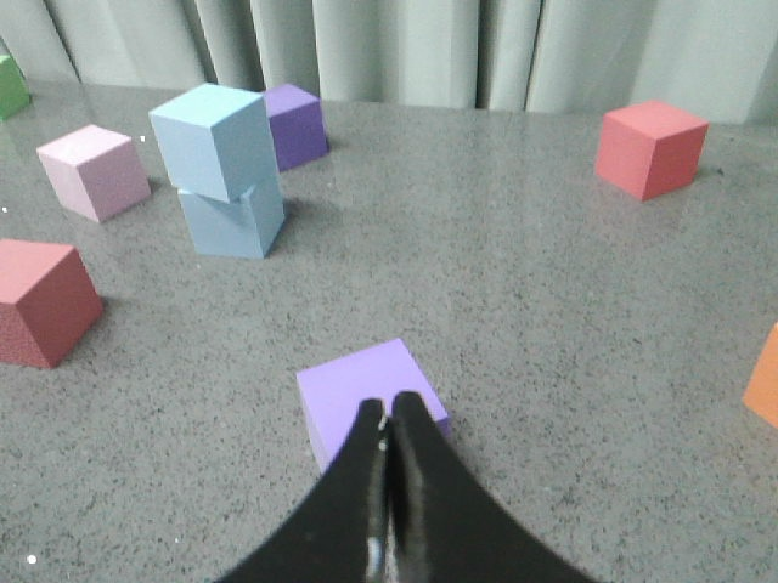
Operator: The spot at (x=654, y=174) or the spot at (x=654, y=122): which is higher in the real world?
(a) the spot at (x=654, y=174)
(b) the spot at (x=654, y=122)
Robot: b
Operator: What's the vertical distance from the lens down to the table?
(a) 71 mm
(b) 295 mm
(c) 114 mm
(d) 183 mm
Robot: b
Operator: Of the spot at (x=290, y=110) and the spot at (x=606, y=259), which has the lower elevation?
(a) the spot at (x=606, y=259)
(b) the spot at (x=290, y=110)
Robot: a
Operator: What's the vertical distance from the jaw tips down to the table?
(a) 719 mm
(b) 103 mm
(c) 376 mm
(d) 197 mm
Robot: d
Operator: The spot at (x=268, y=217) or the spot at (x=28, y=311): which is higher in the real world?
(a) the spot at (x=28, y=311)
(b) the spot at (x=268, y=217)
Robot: a
